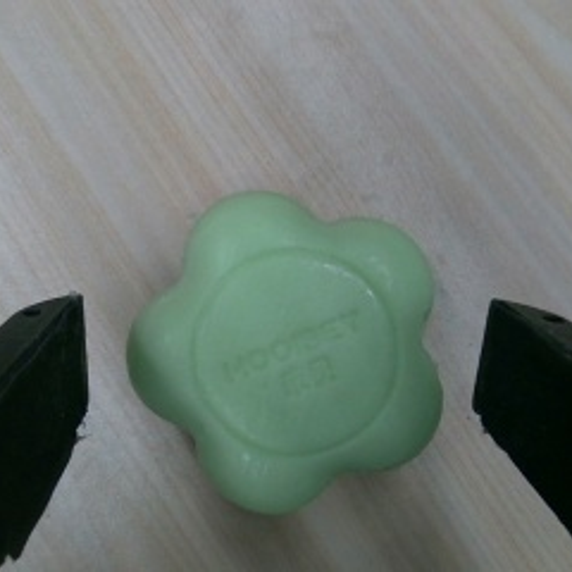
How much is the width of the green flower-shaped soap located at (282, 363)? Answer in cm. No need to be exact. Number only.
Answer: 6
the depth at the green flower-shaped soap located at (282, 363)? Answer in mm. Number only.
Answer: 98
